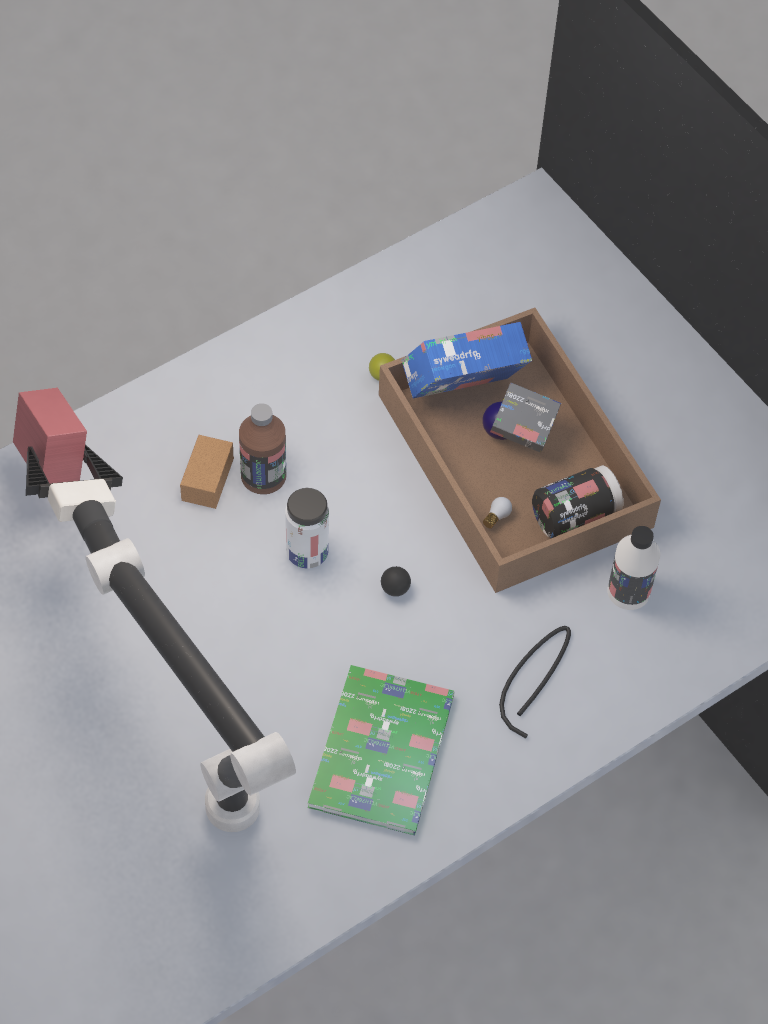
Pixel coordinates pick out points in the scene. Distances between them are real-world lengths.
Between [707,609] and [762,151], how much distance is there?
0.643m

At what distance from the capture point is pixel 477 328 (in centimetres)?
330.8

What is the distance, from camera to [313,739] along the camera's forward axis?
2924 millimetres

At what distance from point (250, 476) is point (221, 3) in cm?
216.7

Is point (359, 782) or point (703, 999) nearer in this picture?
point (359, 782)

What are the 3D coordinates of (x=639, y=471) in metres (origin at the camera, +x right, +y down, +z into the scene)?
(0.366, -0.058, 3.085)

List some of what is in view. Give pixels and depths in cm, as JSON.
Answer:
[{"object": "jar", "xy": [307, 528], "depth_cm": 297.5}, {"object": "bottle", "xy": [634, 569], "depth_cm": 295.8}]

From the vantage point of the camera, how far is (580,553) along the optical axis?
3.080 m

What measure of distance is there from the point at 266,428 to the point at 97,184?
1.783 metres

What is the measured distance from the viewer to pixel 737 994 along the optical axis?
3711mm

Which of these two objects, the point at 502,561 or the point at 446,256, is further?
the point at 446,256

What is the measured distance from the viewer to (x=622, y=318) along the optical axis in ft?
10.916

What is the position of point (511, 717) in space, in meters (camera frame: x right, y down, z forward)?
(0.175, 0.282, 2.951)

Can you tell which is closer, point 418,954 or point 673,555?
point 673,555

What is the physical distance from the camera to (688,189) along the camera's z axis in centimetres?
313.9

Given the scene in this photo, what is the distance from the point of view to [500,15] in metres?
4.955

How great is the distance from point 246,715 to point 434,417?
0.774 meters

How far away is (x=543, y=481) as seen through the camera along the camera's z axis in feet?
10.358
